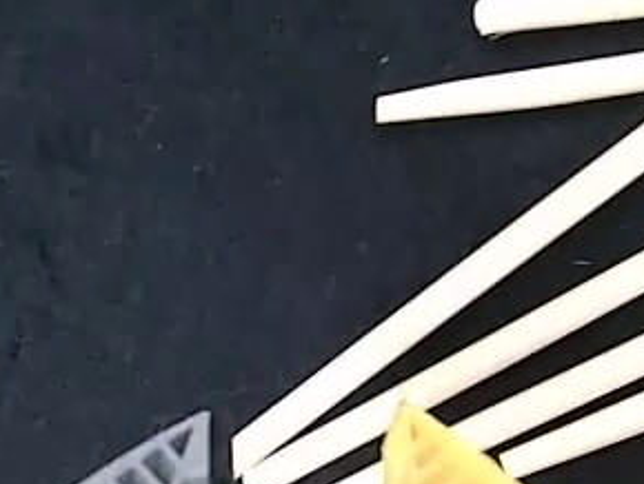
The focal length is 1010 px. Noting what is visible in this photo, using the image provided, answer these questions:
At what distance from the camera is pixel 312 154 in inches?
6.21

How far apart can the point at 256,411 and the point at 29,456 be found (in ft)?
0.128

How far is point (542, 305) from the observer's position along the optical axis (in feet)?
0.514

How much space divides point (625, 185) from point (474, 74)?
0.028 meters

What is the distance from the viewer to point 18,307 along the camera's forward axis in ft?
0.536

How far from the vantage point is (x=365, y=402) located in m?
0.159

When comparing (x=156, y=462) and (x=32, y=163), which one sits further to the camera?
(x=32, y=163)

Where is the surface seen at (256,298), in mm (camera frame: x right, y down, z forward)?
(-10, 9, 160)

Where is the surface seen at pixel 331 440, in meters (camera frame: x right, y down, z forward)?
(0.002, 0.031, 0.156)

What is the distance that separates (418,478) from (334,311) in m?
0.045

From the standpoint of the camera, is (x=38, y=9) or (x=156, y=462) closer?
(x=156, y=462)

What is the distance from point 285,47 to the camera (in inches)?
6.16

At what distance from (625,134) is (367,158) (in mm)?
38

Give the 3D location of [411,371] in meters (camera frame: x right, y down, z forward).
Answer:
(0.014, 0.020, 0.158)

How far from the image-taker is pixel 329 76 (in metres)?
0.156

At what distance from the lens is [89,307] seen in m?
0.163

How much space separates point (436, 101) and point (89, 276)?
6.1cm

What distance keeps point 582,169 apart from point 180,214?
62 mm

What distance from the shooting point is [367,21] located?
0.509 feet

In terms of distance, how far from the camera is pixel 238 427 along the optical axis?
0.533 ft

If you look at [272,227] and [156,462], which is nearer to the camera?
[156,462]
